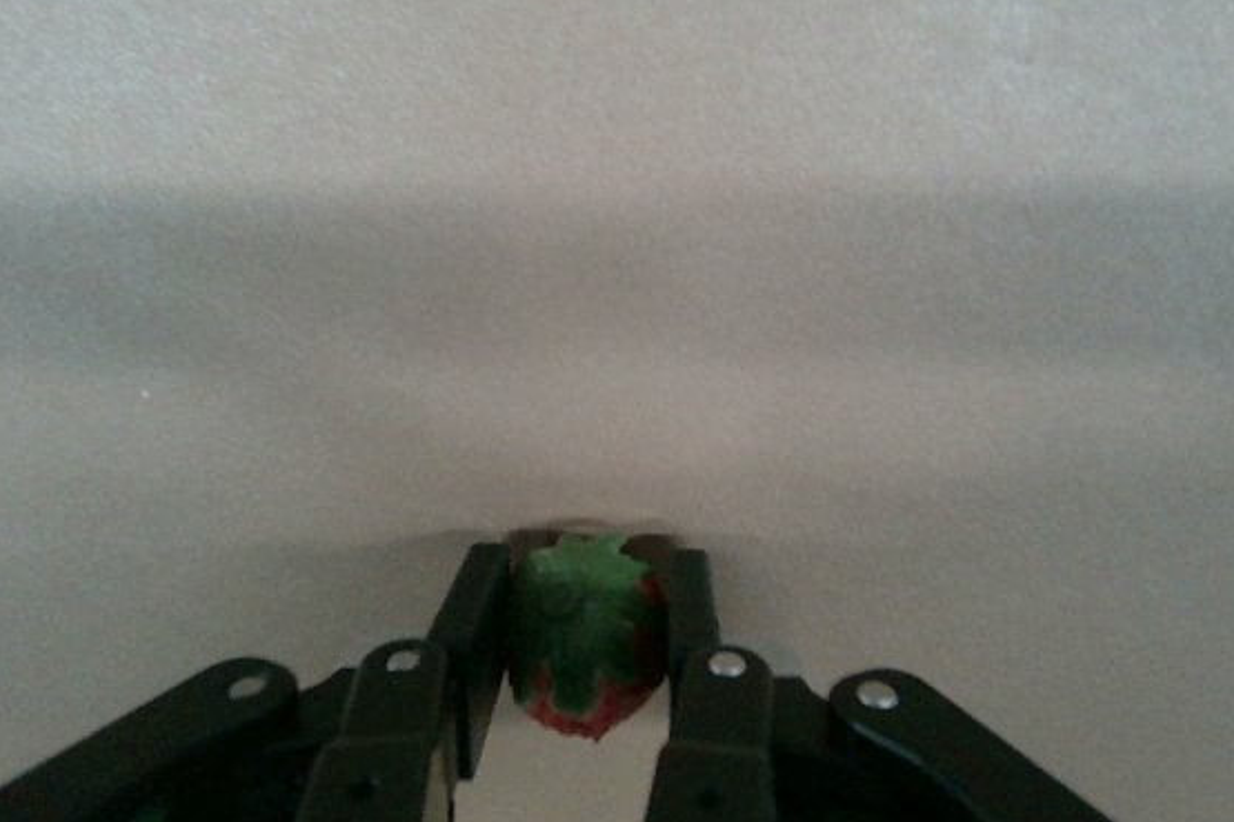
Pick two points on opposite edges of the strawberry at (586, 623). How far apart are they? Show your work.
True size ≈ 3.2 cm
Edge pixels: (586, 536), (586, 736)
Apparent size = 736 - 536 = 200 px
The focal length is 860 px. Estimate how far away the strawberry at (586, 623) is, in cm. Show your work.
Distance = focal length · true size / apparent size = 860 · 3.2 / 200 = 13.8 cm
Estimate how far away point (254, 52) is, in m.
0.143
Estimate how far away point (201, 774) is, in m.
0.098
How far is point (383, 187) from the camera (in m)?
0.147
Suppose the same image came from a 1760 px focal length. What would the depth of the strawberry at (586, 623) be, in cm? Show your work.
Distance = focal length · true size / apparent size = 1760 · 3.2 / 200 = 28.2 cm
